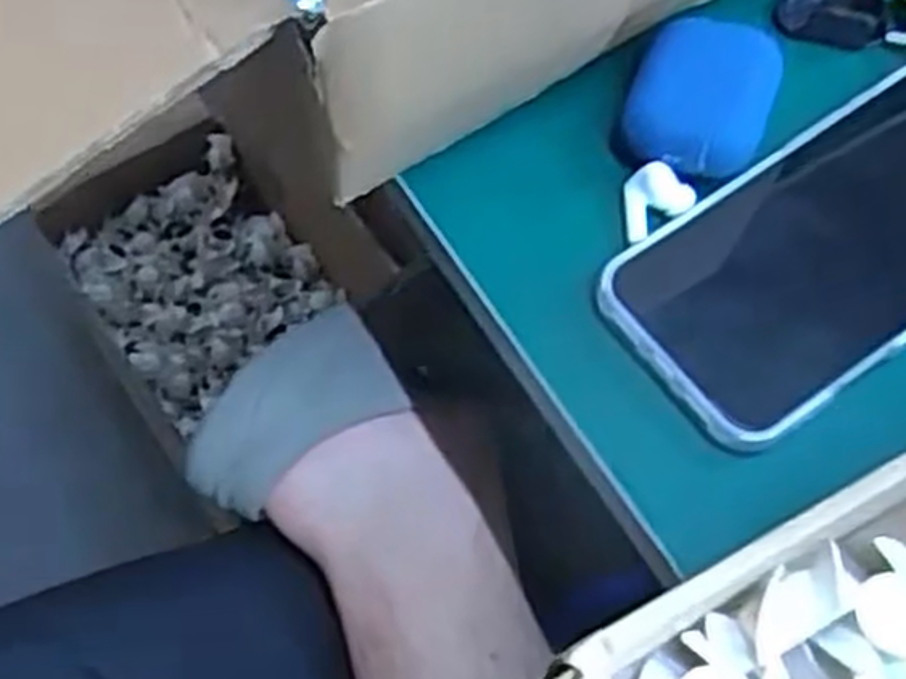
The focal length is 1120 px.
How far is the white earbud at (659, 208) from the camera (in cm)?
41.3
